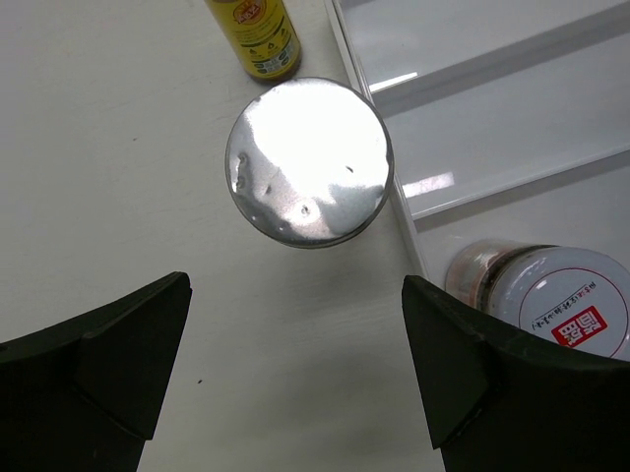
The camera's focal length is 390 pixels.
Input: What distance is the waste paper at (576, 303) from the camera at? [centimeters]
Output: Not in the image
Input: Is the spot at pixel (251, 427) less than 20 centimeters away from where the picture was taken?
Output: No
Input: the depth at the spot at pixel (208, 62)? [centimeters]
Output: 28 centimeters
